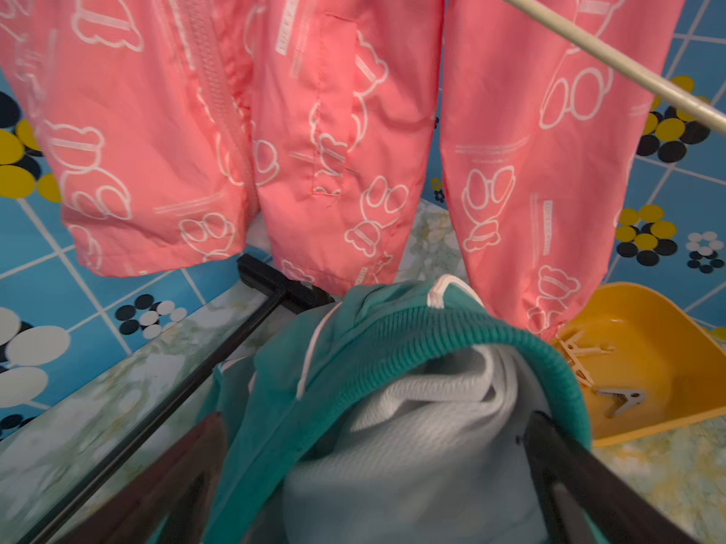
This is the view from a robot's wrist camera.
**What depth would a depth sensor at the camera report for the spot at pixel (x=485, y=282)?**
I'd estimate 25.5 cm.

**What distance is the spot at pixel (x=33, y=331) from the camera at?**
40.5 cm or so.

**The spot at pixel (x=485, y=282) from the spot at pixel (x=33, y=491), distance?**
About 54.0 cm apart.

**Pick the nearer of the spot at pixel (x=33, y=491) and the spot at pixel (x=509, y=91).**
I'd say the spot at pixel (x=509, y=91).

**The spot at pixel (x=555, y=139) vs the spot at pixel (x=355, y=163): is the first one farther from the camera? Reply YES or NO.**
NO

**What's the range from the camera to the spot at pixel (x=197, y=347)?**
Around 47.8 cm.

